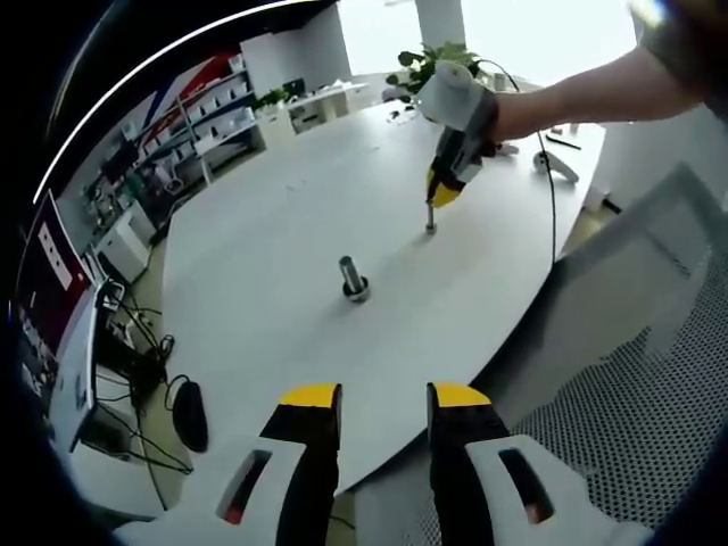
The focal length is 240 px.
- What's the camera's distance to the surface at (245, 432)? Roughly is fine.
- 22 centimeters.
- Need the farther of the stud seen at (350, 276) and the tabletop seen at (262, 261) from the camera.
- The tabletop.
- Could you check which is nearer to the camera, the surface at (284, 89) or the surface at (197, 197)?
- The surface at (197, 197).
- Determine whether the surface at (267, 141) is positioned at a distance of less than 400 centimeters from the camera. Reply YES or NO.
- YES.
- Depth reading at the surface at (414, 418)? Roughly is fine.
- 22 centimeters.
- is the camera less than 10 centimeters away from the surface at (367, 471)
Reply YES or NO.
- NO.
- How far into the scene is the surface at (472, 92), counting from the camera? Roughly is fine.
- 18 centimeters.
